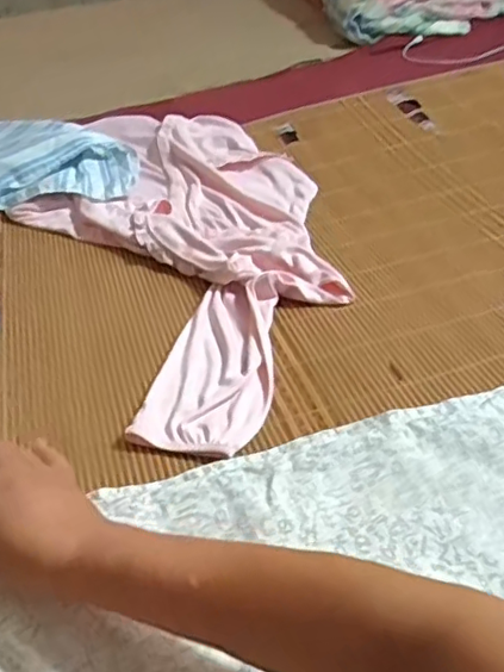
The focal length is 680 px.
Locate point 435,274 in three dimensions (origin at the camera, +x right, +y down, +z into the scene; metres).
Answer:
(0.210, -0.071, 0.788)

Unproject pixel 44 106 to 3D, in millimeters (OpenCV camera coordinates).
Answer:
(-525, -580, 1690)

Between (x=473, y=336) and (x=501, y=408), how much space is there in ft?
0.356

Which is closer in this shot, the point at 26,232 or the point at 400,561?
the point at 400,561

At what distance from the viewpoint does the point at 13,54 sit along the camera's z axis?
1750 millimetres

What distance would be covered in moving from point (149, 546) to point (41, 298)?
49.8cm

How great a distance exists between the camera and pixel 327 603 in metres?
0.348

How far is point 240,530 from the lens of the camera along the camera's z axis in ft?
1.742

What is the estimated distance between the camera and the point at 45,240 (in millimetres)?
949

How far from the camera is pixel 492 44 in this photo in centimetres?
147.6

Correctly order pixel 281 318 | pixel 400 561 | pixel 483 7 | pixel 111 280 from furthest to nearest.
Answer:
pixel 483 7 > pixel 111 280 > pixel 281 318 > pixel 400 561

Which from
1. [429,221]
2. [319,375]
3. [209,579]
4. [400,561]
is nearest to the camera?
[209,579]

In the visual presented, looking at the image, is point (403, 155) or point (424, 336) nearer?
point (424, 336)

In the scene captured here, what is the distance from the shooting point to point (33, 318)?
79.9cm

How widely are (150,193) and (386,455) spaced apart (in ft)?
2.028

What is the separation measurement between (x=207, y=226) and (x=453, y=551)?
0.564m

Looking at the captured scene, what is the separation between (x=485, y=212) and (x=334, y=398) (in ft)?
1.456

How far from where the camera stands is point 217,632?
39.1 cm

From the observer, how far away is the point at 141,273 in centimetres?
87.1

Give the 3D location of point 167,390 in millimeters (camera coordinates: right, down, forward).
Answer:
(-83, 53, 675)

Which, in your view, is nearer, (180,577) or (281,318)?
(180,577)

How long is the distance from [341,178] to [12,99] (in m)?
1.038

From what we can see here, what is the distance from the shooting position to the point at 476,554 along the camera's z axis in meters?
0.512
